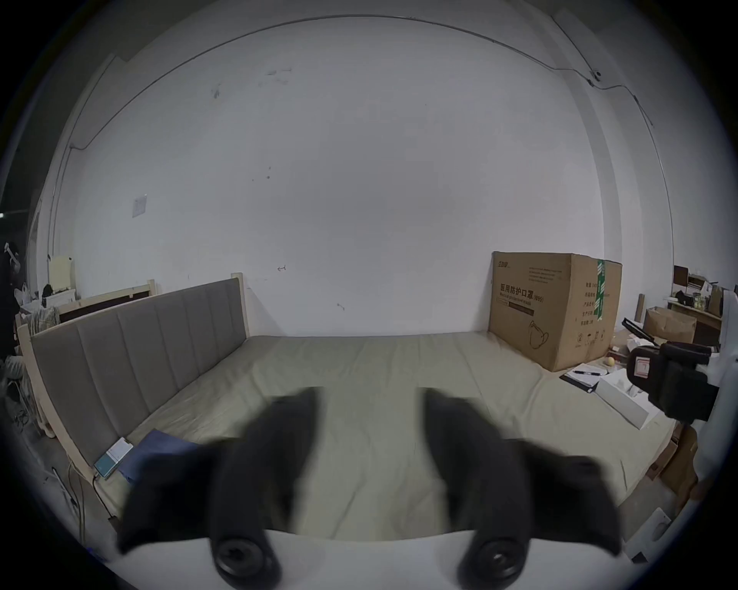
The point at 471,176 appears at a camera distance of 109 cm.
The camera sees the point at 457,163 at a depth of 108 cm.
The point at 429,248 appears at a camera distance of 117 cm.
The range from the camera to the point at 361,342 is 110 cm.
